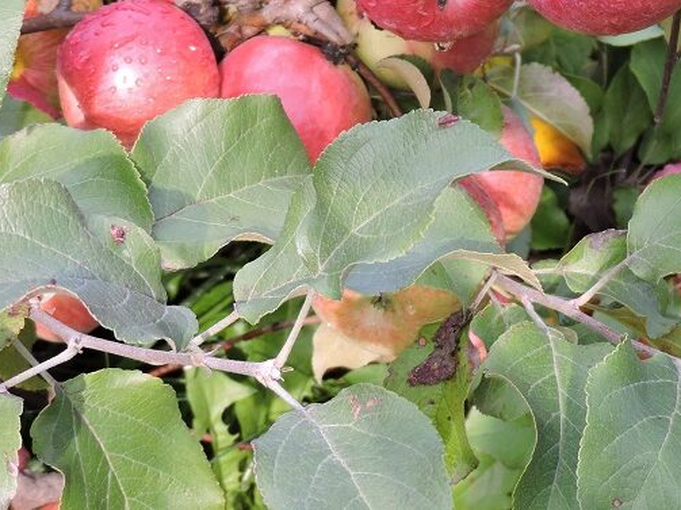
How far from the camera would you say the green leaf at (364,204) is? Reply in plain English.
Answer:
55.5 cm, roughly.
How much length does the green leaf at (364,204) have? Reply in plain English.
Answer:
Roughly 9.5 cm.
